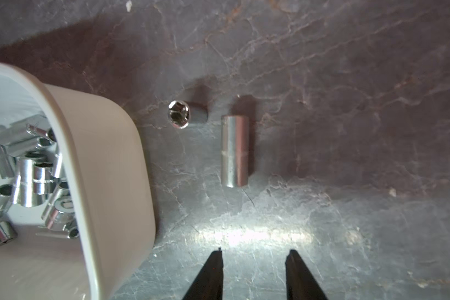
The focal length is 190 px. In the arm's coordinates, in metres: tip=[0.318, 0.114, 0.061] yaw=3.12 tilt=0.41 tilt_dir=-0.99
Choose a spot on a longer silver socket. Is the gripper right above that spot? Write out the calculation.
Longer silver socket: at (235, 124)
Going straight down, the gripper lands at: (269, 218)
Gap right in the image ≈ -0.020 m
Gap up in the image ≈ 0.068 m
Image right, in the arm's axes = (cos(yaw), sin(yaw)) = (cos(3.12), sin(3.12)) = (-1.000, 0.022)
Image up, in the arm's axes = (-sin(yaw), cos(yaw)) = (-0.022, -1.000)
Move = gap right × image right + gap up × image up = -0.020 × (-1.000, 0.022) + 0.068 × (-0.022, -1.000) = (0.019, -0.068) m
New position = tip + move = (0.318, 0.114) + (0.019, -0.068) = (0.337, 0.046) m
Length of the move = √(0.019² + (-0.068)²) = 0.071 m
Lined up (within 0.02 m)? 0.071 ≥ 0.02, so no
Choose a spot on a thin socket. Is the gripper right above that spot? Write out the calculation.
Thin socket: at (186, 116)
Going straight down, the gripper lands at: (269, 218)
Gap right in the image ≈ -0.053 m
Gap up in the image ≈ 0.072 m
Image right, in the arm's axes = (cos(yaw), sin(yaw)) = (cos(3.12), sin(3.12)) = (-1.000, 0.022)
Image up, in the arm's axes = (-sin(yaw), cos(yaw)) = (-0.022, -1.000)
Move = gap right × image right + gap up × image up = -0.053 × (-1.000, 0.022) + 0.072 × (-0.022, -1.000) = (0.051, -0.073) m
New position = tip + move = (0.318, 0.114) + (0.051, -0.073) = (0.369, 0.041) m
Length of the move = √(0.051² + (-0.073)²) = 0.089 m
Lined up (within 0.02 m)? 0.089 ≥ 0.02, so no
